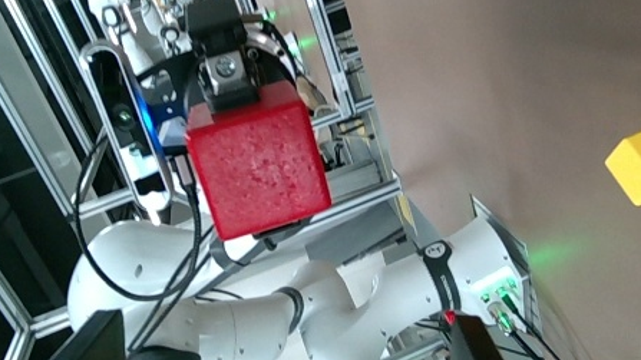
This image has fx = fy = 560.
Query: Which way must you shift to be aligned with the red block at <257, 162>: left or right? Answer in JSON.
Result: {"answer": "left"}
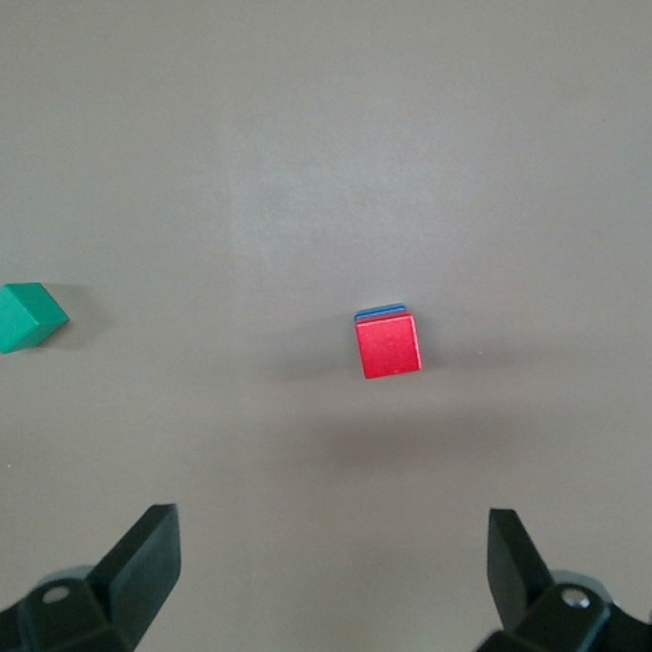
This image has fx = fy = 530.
Query: Which way must you shift to be aligned with the red block: left or right? Answer in JSON.
Result: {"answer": "right"}
